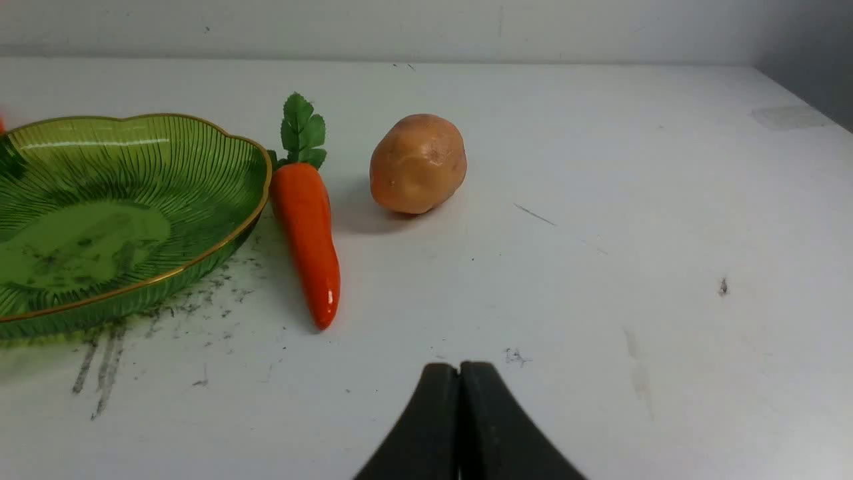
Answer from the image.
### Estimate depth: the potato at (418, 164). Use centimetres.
41.0 cm

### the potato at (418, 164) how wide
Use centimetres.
8.2 cm

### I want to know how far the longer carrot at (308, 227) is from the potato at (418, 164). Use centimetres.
8.6 cm

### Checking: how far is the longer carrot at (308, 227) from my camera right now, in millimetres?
382 mm

